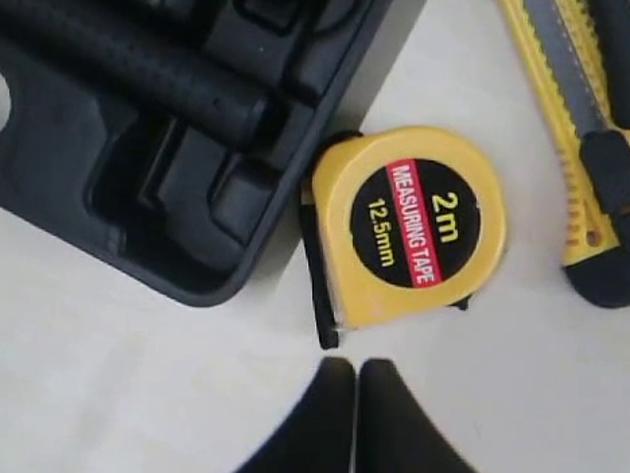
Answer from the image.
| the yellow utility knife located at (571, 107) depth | 20.7 centimetres |
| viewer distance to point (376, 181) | 20.8 centimetres |
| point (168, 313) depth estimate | 24.0 centimetres |
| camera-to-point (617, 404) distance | 22.0 centimetres |
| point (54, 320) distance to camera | 24.7 centimetres |
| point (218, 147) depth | 22.8 centimetres |
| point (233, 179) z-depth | 20.8 centimetres |
